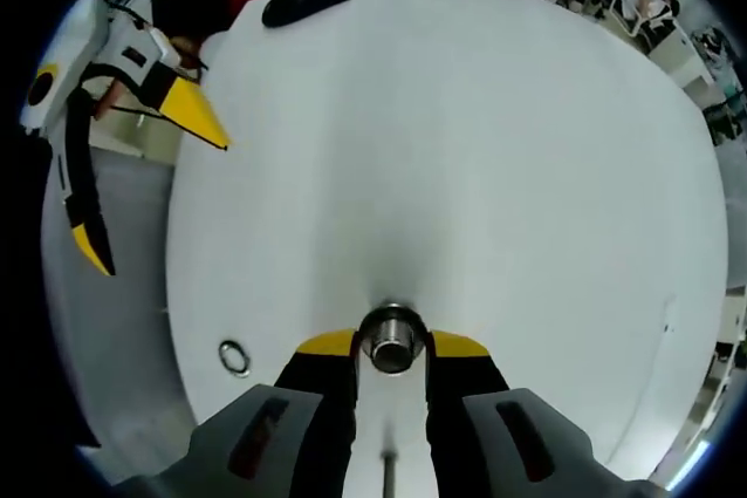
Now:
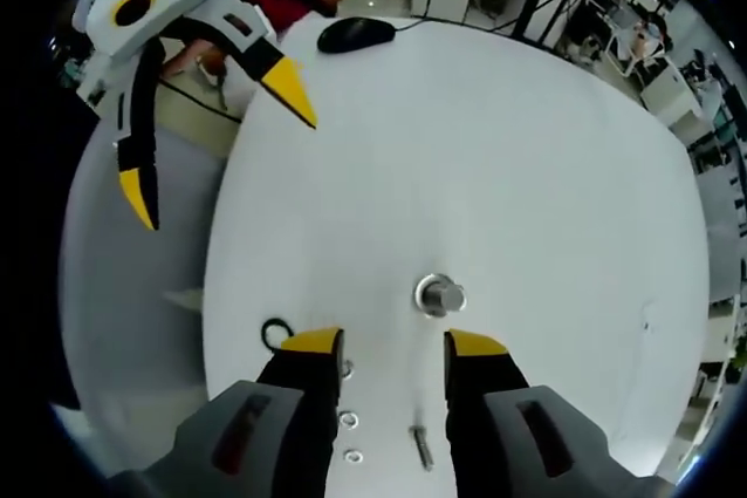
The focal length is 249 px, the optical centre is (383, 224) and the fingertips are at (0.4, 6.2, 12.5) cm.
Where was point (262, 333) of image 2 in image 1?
[220, 354]
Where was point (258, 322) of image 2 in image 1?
[216, 344]
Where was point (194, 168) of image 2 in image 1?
[145, 184]
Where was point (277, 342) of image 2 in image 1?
[236, 364]
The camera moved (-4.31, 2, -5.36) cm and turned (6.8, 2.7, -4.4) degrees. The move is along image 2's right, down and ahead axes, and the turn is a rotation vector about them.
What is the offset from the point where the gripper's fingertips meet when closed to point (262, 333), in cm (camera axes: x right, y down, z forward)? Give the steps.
In image 1: (220, 354)
Lens distortion: too large to triangulate
Depth by eye ≈ 19.2 cm
Right of the camera ≈ -11.0 cm
Down from the camera ≈ 9.9 cm
From the fingertips = (right, down, depth) − fingertips = (-11.0, 9.9, 19.2) − (0.4, 6.2, 12.5) = (-11.4, 3.7, 6.7) cm
Between the fingers? no
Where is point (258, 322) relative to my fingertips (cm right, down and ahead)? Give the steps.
In image 1: (216, 344)
Lens distortion: too large to triangulate
Depth by eye ≈ 19.5 cm
Right of the camera ≈ -11.5 cm
Down from the camera ≈ 9.0 cm
From the fingertips = (right, down, depth) − fingertips = (-11.5, 9.0, 19.5) − (0.4, 6.2, 12.5) = (-11.9, 2.8, 7.0) cm
Between the fingers? no
